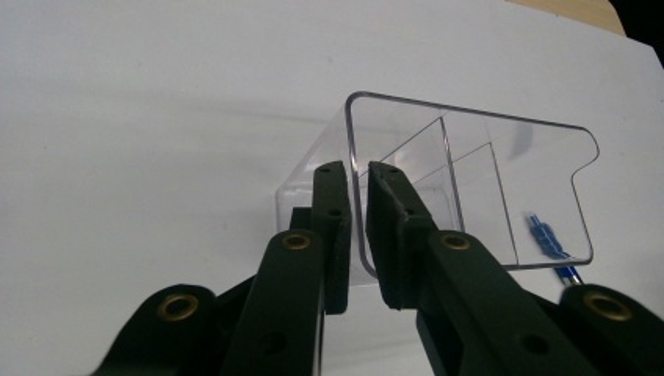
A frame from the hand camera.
Between the spot at column 406, row 101 and the spot at column 445, row 60, the one that lies farther from the camera is the spot at column 445, row 60.
The distance between the lens and the spot at column 38, row 232 is 6 inches.
The distance from the camera to the spot at column 304, row 99 is 9 inches.
In this image, the depth of the spot at column 371, row 35 is roughly 10 inches.
